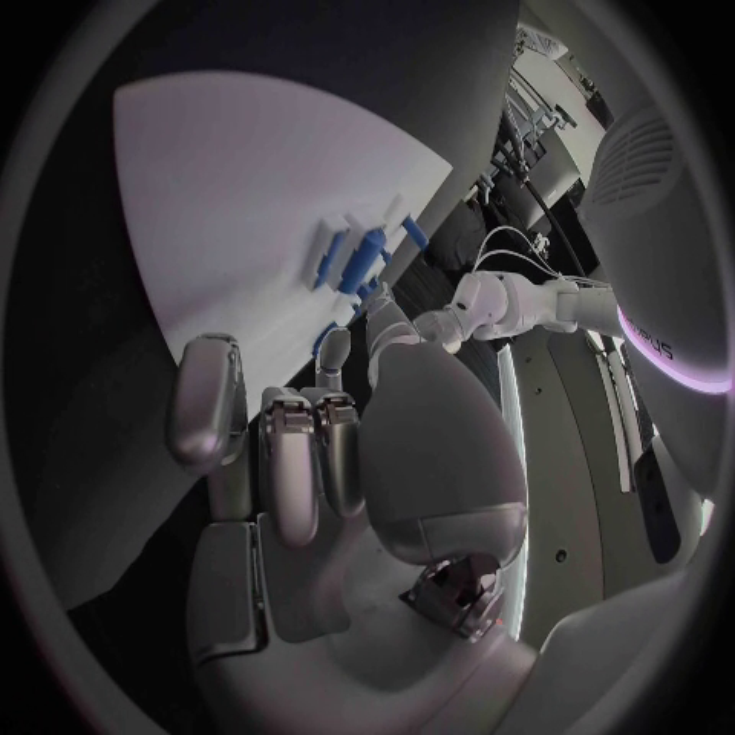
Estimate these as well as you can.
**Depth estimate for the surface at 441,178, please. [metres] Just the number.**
0.258

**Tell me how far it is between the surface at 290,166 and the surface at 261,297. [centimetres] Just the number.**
7.8

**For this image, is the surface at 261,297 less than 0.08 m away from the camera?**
no

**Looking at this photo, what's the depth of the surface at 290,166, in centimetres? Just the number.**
7.4

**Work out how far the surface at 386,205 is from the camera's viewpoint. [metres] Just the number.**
0.191

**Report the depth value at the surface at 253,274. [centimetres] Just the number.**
10.9

